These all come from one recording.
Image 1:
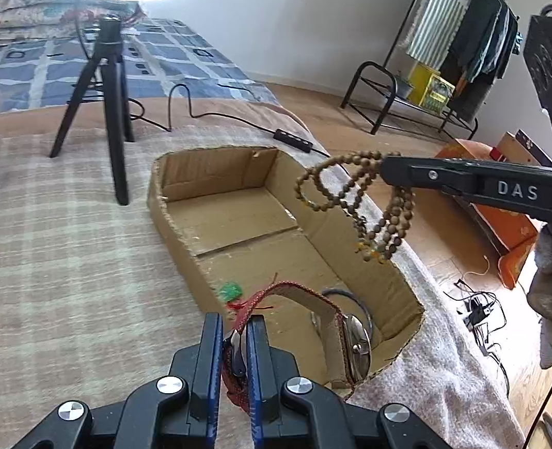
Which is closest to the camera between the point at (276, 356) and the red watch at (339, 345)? point at (276, 356)
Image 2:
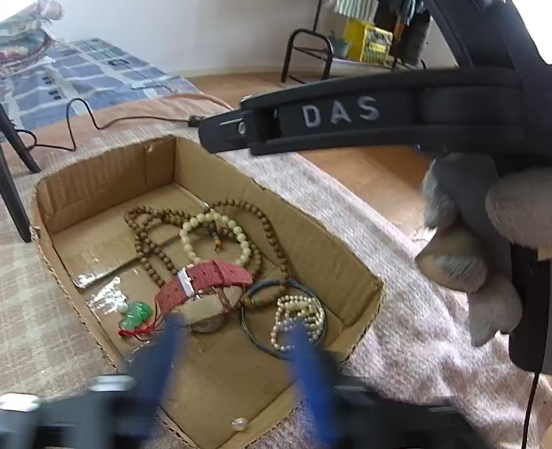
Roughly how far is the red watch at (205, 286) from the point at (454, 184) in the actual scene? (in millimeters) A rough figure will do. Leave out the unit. 145
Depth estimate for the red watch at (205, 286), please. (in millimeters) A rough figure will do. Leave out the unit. 185
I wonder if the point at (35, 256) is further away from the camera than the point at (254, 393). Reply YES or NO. YES.
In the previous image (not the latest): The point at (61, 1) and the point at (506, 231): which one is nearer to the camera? point at (61, 1)
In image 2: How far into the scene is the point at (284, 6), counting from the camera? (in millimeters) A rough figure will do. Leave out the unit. 1764
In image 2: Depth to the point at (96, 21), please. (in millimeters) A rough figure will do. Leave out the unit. 1129
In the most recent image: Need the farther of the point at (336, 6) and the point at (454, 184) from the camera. point at (336, 6)
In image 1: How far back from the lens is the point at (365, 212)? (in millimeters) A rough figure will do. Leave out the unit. 467
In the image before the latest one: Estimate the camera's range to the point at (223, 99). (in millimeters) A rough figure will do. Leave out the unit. 594
